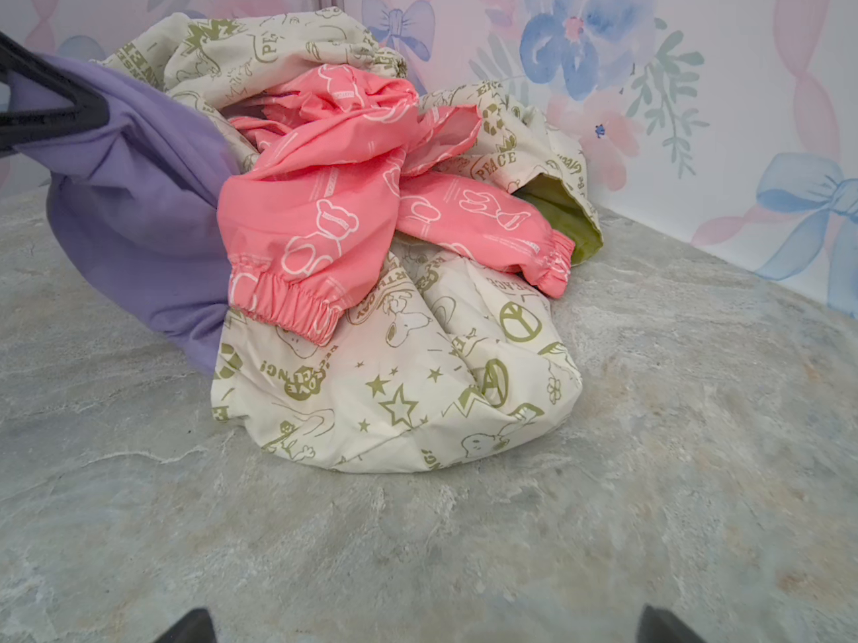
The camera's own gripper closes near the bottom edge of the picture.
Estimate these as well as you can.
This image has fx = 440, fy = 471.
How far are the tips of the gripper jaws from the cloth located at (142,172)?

283 mm

